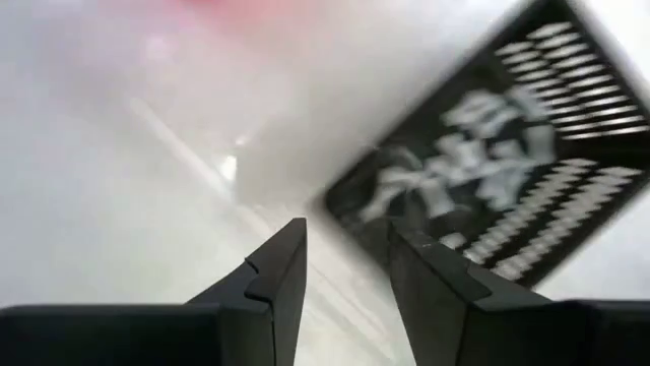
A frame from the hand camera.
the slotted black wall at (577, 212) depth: 181 mm
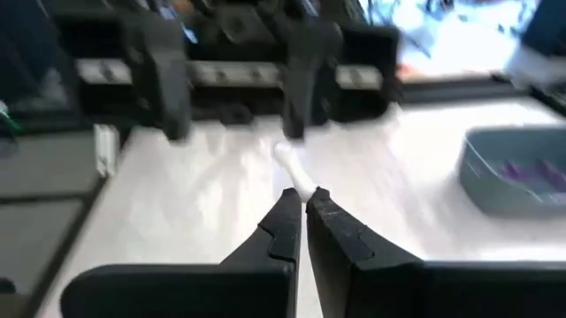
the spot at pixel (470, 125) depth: 466 mm
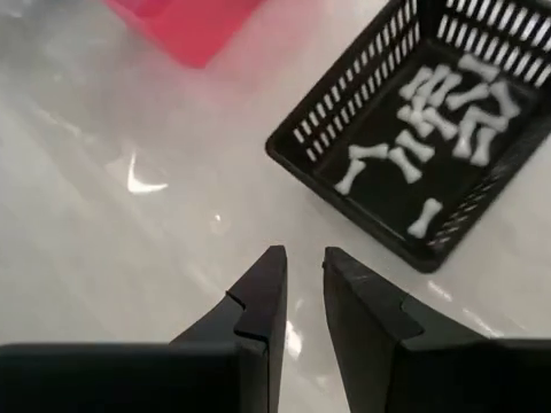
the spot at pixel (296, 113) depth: 209 mm
